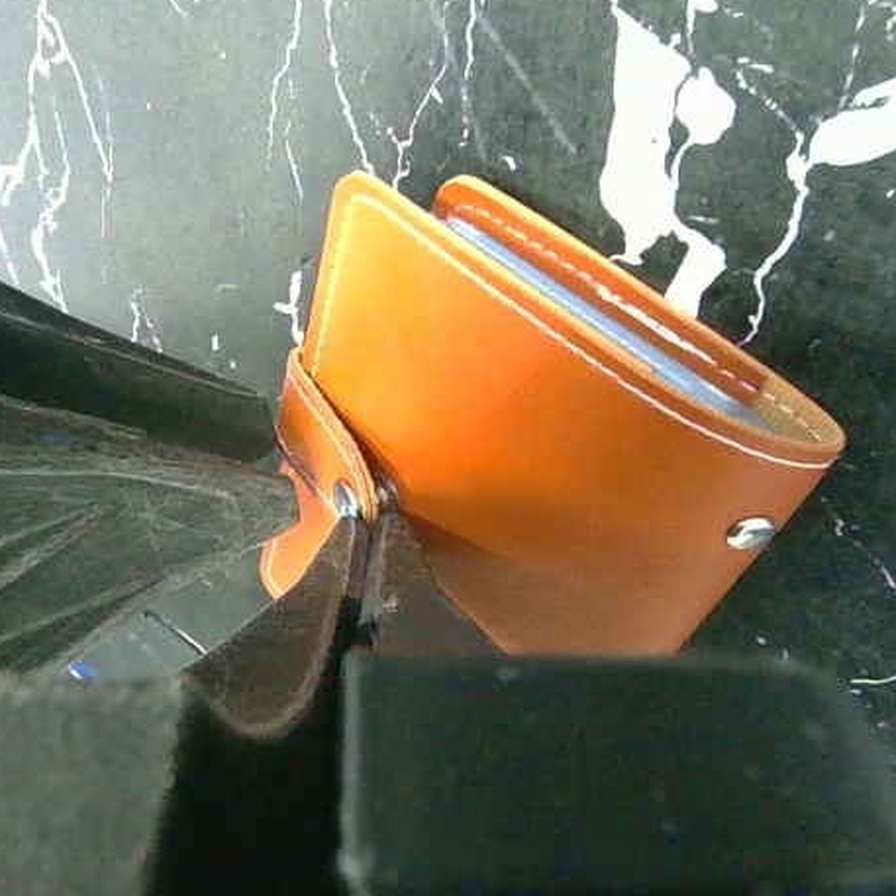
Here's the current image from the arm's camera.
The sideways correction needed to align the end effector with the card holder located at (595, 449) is 3.3 cm right.
